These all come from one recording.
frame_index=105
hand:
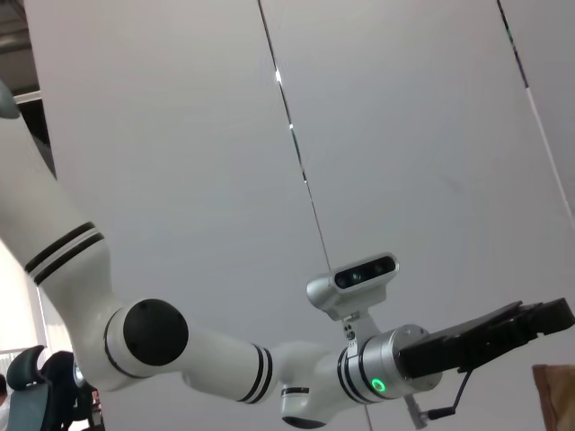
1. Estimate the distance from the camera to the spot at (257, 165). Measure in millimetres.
roughly 884 millimeters
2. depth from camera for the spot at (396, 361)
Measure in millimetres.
roughly 508 millimeters
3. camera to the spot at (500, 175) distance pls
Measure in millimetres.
roughly 899 millimeters
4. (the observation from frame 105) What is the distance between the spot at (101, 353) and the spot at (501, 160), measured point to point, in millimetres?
roughly 692 millimeters
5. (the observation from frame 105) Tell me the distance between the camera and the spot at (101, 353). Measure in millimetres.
roughly 499 millimeters
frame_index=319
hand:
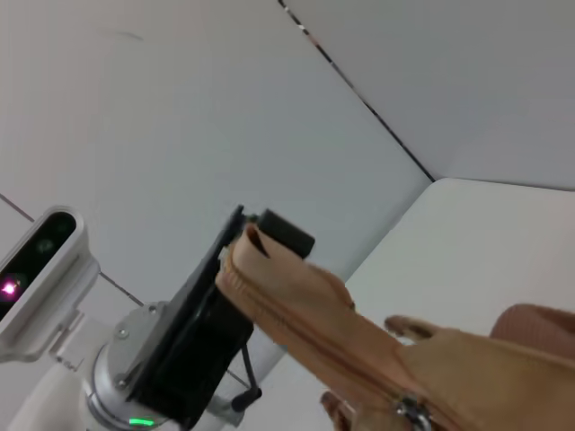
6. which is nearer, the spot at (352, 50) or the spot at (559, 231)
the spot at (559, 231)
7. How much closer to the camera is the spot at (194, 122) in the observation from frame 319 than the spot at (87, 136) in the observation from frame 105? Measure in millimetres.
192 millimeters
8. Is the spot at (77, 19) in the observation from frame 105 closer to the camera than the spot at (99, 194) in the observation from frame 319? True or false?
false
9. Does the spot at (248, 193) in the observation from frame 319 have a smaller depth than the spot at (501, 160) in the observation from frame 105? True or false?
true
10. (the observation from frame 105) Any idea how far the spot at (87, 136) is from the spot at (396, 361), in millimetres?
roughly 625 millimeters
